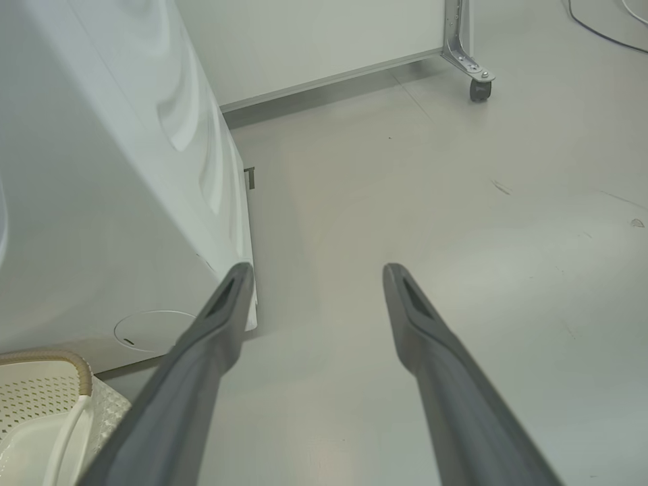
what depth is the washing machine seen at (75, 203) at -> about 23.6 centimeters
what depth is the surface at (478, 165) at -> about 61.9 centimeters
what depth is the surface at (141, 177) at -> about 23.6 centimeters
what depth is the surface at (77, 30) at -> about 18.8 centimeters
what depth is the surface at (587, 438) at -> about 33.0 centimeters
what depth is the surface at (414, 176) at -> about 62.6 centimeters
